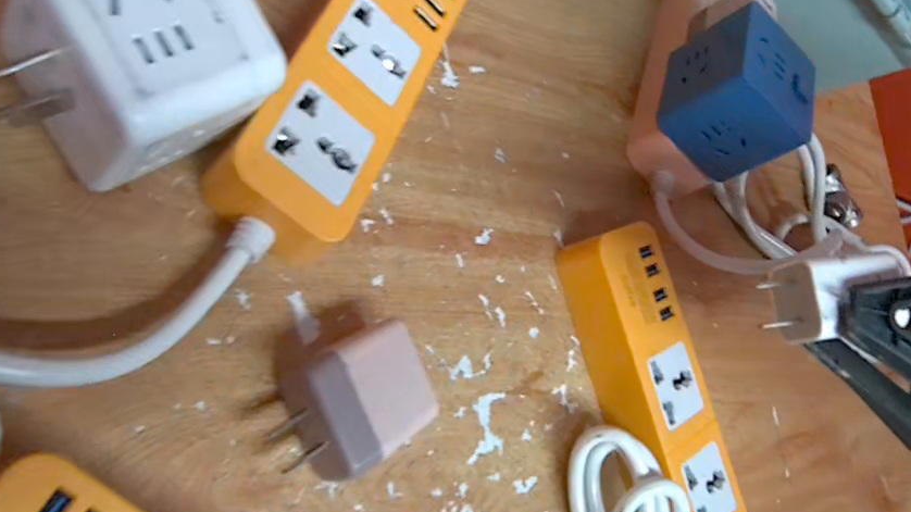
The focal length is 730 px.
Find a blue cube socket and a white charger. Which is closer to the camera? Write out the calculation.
Blue cube socket: at (738, 84), depth ≈ 36.6 cm
White charger: at (137, 44), depth ≈ 20.3 cm
Depths: 20.3 < 36.6
Answer: white charger
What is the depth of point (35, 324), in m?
0.221
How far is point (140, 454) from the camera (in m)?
0.230
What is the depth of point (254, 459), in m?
0.253
